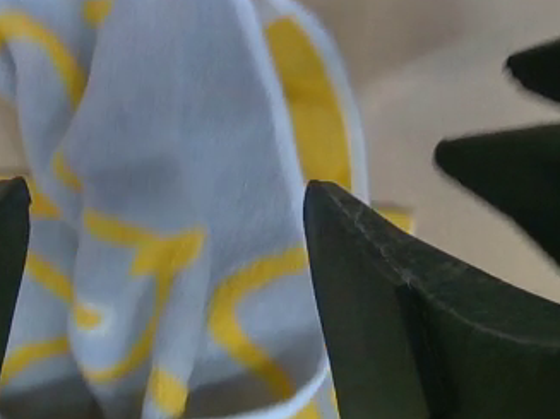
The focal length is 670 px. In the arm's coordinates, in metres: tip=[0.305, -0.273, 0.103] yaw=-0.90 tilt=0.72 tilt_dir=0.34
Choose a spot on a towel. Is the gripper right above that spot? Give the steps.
Towel: pixel (180, 94)
Going straight down, the gripper lands at: (127, 144)
Error right in the image ≈ 0.019 m
Error up in the image ≈ 0.012 m
Image right, in the arm's axes = (cos(yaw), sin(yaw)) = (cos(-0.90), sin(-0.90)) = (0.622, -0.783)
Image up, in the arm's axes = (-sin(yaw), cos(yaw)) = (0.783, 0.622)
Move = error right * image right + error up * image up = 0.019 * (0.622, -0.783) + 0.012 * (0.783, 0.622) = (0.021, -0.007) m
New position = tip + move = (0.305, -0.273) + (0.021, -0.007) = (0.326, -0.280) m
Length of the move = sqrt(0.021^2 + (-0.007)^2) = 0.022 m
Lined up (within 0.02 m)? 0.022 >= 0.02, so no
